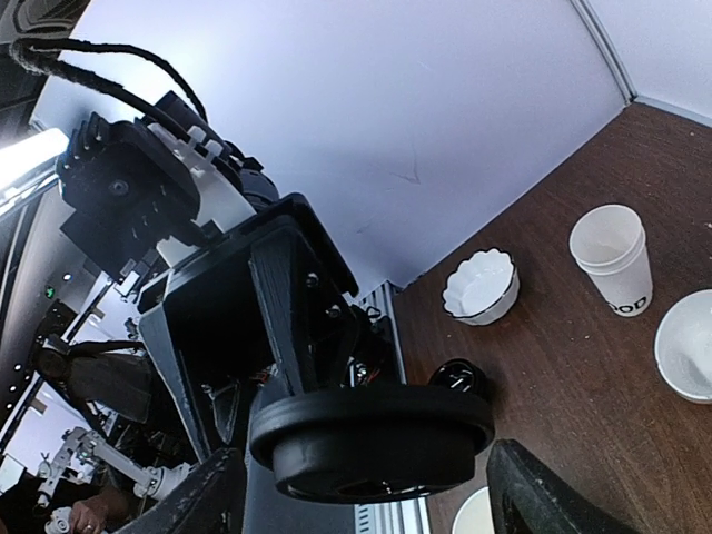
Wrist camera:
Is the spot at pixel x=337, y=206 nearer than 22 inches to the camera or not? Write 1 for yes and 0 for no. 0
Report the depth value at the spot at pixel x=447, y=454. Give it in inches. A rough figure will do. 3 inches
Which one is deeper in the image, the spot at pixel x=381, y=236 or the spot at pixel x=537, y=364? The spot at pixel x=381, y=236
